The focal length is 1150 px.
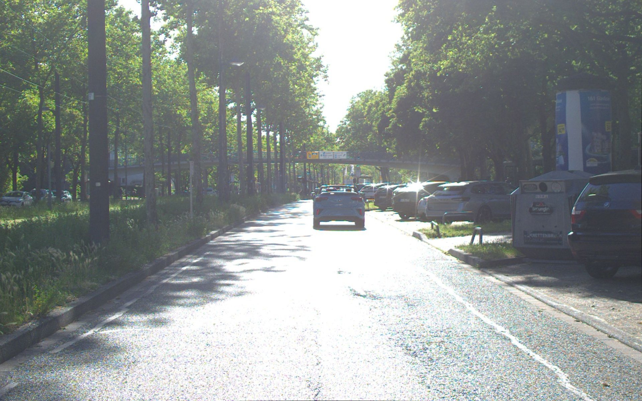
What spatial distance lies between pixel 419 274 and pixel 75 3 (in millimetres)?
46641

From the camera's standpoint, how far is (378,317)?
43.4ft

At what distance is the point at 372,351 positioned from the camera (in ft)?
34.8

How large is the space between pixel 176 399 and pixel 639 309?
747 centimetres

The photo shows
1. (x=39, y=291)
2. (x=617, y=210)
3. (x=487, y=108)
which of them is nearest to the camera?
(x=39, y=291)

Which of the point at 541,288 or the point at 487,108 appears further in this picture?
the point at 487,108

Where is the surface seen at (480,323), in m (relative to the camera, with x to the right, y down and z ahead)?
(1.80, 1.41, 12.80)

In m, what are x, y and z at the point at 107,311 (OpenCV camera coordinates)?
(-2.53, 1.37, 13.70)

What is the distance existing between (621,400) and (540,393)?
586 millimetres

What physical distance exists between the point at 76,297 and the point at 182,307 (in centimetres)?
146

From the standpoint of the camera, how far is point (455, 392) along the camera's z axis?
8556 millimetres

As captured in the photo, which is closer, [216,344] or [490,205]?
[216,344]

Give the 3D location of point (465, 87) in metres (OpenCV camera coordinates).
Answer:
(7.35, -5.46, 57.46)

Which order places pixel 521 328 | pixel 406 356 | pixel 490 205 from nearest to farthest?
pixel 406 356 < pixel 521 328 < pixel 490 205

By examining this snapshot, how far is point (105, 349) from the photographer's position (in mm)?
10535

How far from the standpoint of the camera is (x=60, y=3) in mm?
61340

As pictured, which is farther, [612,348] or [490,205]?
[490,205]

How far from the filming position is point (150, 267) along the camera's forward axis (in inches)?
695

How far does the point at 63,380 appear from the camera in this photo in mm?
8906

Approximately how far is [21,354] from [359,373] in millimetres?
2957

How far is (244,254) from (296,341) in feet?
45.4

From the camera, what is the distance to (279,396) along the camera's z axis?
27.2ft

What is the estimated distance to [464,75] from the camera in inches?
2154
